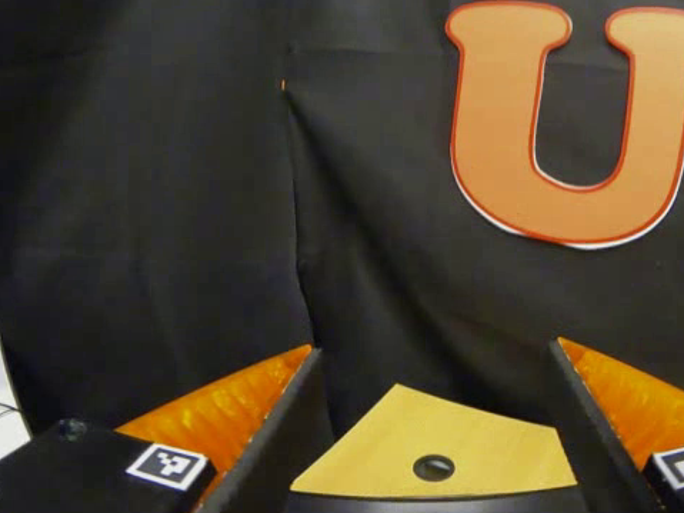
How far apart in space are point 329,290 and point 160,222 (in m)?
0.31

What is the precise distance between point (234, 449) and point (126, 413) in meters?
0.90

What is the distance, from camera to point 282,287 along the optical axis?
799mm

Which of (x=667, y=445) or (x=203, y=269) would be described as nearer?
(x=667, y=445)

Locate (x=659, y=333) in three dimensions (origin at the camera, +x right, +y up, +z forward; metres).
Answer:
(0.335, -0.117, 0.410)

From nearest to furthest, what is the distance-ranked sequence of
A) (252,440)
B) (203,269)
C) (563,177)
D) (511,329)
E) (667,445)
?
(667,445) < (252,440) < (563,177) < (511,329) < (203,269)

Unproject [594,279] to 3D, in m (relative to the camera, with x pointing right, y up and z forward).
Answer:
(0.273, -0.039, 0.448)

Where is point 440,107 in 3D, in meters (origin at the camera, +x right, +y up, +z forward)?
(0.119, 0.208, 0.525)

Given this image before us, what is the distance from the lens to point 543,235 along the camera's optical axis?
477 millimetres

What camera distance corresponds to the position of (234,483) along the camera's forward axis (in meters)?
0.09

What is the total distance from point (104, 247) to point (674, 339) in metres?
0.80

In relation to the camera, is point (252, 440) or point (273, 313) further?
point (273, 313)

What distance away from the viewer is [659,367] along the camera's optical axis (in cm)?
42.1

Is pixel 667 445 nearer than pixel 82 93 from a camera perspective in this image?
Yes

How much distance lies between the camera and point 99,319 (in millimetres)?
726

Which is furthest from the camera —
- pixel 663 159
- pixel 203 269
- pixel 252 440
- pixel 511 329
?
pixel 203 269

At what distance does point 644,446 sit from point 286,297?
0.75 metres

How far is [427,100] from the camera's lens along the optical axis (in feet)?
1.75

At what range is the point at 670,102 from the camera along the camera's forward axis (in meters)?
0.33

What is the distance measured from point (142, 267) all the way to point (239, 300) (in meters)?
0.18

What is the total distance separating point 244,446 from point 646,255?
450 mm

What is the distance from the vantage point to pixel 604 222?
1.382 feet

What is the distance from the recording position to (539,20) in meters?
0.40
